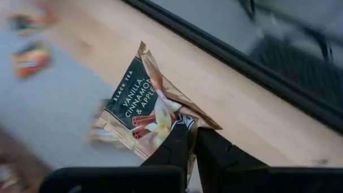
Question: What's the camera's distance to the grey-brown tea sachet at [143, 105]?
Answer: 0.114 meters

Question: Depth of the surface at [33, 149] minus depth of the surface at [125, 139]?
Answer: 0.149 meters

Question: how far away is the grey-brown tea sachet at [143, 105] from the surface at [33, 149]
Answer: 0.247 meters

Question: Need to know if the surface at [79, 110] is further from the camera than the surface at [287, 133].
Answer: yep

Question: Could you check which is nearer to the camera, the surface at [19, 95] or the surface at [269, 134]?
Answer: the surface at [269, 134]

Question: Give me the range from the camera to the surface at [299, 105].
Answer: 0.238 meters

